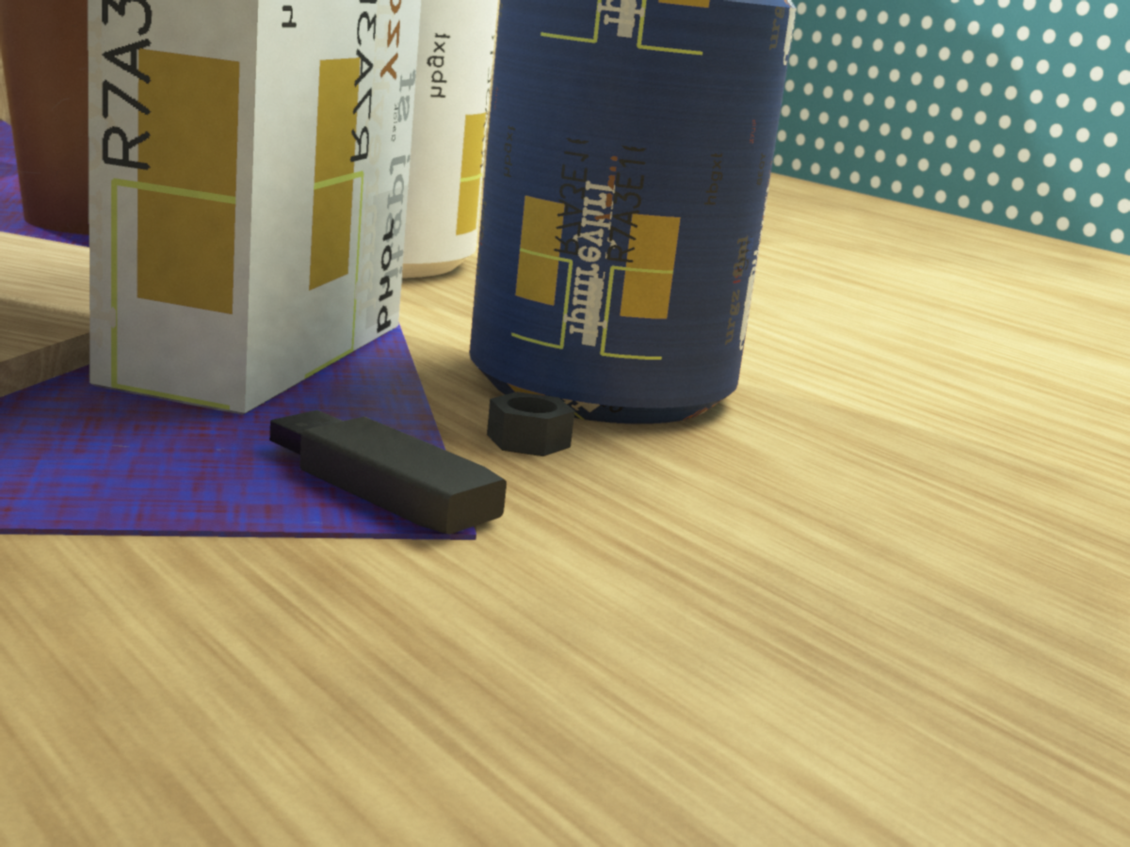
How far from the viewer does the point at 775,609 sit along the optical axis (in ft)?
0.73

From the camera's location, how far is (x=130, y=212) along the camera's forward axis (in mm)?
275

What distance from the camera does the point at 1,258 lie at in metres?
0.36

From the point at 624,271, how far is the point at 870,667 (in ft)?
0.38

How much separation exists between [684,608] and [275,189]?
12.6cm

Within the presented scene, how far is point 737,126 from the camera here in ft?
0.94

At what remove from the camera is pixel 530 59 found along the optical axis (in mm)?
287

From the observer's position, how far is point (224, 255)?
27.2cm

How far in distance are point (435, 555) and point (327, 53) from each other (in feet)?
0.40

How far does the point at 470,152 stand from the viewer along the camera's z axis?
0.42 meters

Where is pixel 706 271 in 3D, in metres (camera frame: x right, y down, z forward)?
(0.031, -0.034, 0.296)

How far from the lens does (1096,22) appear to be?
0.63 metres

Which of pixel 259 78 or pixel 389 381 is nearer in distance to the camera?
pixel 259 78

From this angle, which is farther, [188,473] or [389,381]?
[389,381]

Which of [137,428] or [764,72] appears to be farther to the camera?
[764,72]

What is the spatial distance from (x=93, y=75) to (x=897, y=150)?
1.774ft

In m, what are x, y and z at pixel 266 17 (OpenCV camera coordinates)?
(-0.058, -0.079, 0.259)
